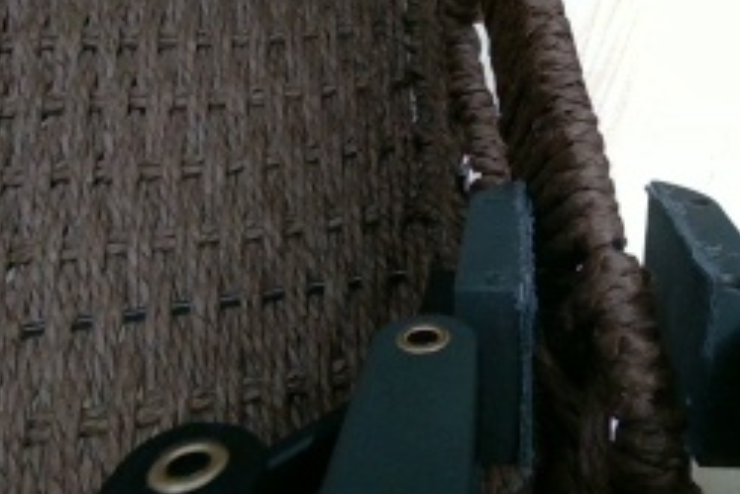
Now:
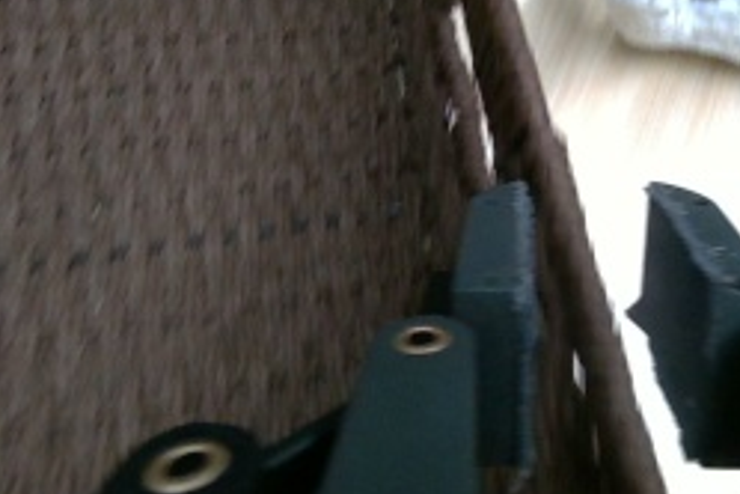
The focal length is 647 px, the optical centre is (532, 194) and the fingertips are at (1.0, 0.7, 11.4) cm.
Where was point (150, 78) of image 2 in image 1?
[96, 97]
